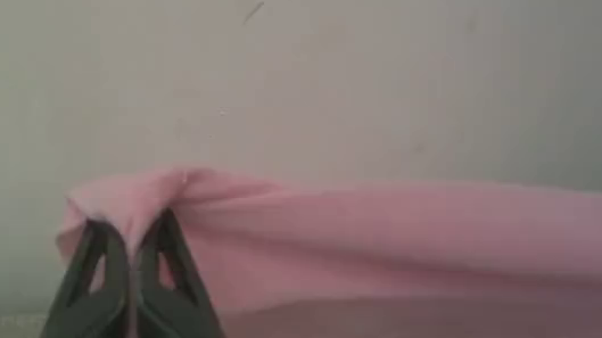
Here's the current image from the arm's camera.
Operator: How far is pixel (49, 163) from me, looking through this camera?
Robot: 301mm
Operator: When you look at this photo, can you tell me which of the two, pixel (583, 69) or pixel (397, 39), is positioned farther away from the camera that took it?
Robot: pixel (583, 69)
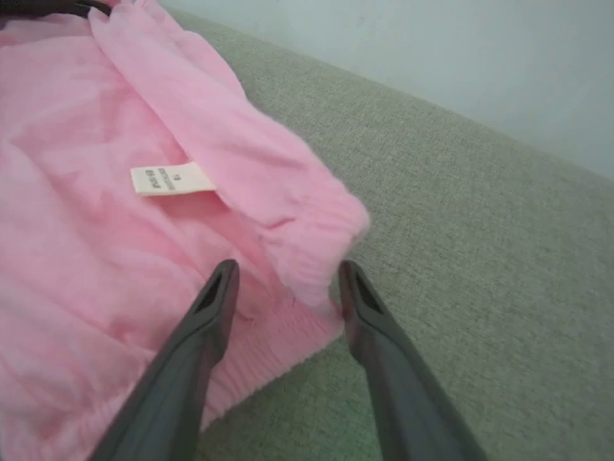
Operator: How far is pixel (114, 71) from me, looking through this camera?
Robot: 184mm
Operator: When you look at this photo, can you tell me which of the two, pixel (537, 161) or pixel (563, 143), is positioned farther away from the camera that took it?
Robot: pixel (563, 143)
